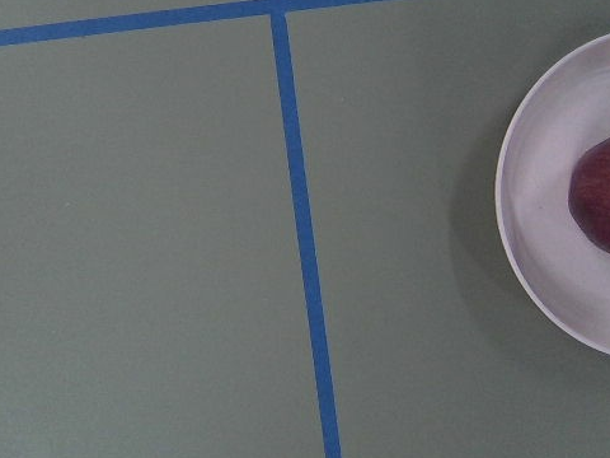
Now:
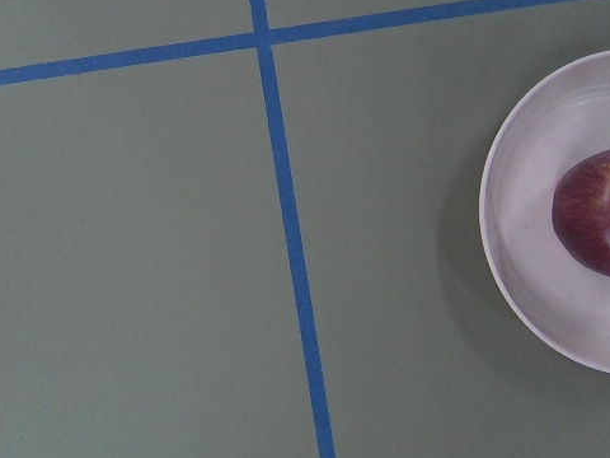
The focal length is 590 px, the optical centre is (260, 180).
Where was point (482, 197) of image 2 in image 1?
[499, 175]
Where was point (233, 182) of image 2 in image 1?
[241, 154]
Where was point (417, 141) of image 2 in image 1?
[432, 117]
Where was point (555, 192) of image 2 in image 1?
[574, 172]
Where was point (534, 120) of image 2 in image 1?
[554, 98]
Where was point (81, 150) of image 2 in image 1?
[85, 116]
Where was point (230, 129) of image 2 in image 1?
[240, 98]
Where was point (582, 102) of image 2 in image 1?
[604, 81]
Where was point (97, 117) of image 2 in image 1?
[102, 82]
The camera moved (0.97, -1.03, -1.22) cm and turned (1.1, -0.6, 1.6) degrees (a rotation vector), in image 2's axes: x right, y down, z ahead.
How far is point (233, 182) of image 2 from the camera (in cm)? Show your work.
Match in image 1: (241, 154)
Lens distortion: small
Without the rotation = (241, 154) rotated by (-1.1, 0.6, -1.6) degrees = (247, 166)
Parallax in y = 166 - 182 = -16 px
Pixels from centre = 166 - 180 = -14 px
Depth = (focal length * move down - pixels from centre * move ahead) / parallax = (590 * (-1.03) - (-14) * (-1.22)) / (-16) = (-607.7 - 17.08) / (-16) = -624.78 / (-16) = 39.0 cm
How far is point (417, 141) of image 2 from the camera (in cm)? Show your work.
Match in image 1: (432, 117)
Lens distortion: small
Without the rotation = (432, 117) rotated by (-1.1, 0.6, -1.6) degrees = (437, 123)
Parallax in x = 437 - 417 = 20 px
Pixels from centre = 437 - 260 = 177 px
Depth = (focal length * move right - pixels from centre * move ahead) / parallax = (590 * 0.97 - 177 * (-1.22)) / 20 = (572.3 - (-215.94)) / 20 = 788.24 / 20 = 39.4 cm
